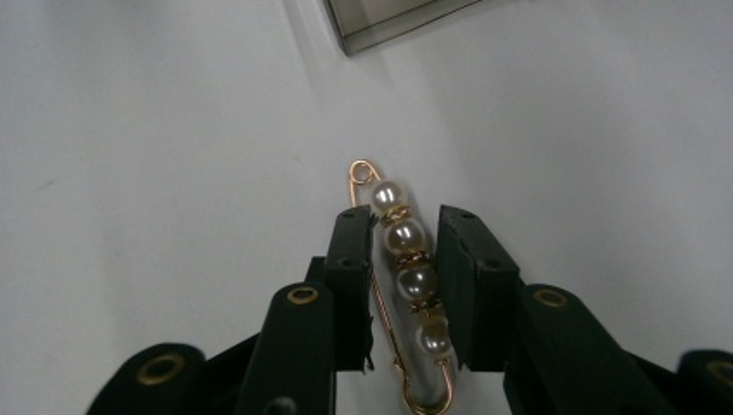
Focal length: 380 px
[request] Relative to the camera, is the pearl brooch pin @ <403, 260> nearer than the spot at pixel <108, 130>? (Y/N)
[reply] Y
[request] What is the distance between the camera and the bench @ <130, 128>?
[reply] I'd estimate 12.9 cm.
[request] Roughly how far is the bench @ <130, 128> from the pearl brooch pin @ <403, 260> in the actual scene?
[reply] Straight line: 10.5 cm.
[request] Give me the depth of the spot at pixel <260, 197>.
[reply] I'd estimate 12.0 cm.
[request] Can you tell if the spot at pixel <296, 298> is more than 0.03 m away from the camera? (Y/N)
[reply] Y
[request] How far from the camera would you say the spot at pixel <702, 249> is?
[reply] It's 10.3 cm away.
